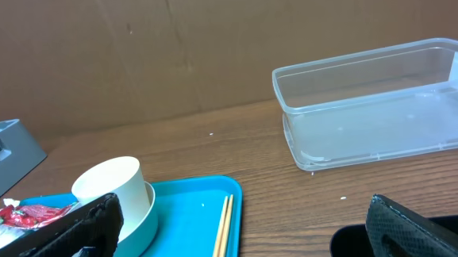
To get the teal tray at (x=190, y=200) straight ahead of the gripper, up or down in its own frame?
down

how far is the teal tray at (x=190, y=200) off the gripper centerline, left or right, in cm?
8 cm to the left

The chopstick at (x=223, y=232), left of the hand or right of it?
left

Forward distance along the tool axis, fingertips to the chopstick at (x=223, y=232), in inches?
around 6 in

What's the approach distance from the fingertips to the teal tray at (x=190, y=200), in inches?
around 8 in

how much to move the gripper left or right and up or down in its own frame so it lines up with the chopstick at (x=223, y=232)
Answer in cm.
2 cm to the left, then 18 cm down

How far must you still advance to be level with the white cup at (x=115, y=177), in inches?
around 7 in

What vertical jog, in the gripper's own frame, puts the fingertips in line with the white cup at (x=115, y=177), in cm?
13 cm down

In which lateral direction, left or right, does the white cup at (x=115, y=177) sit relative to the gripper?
left

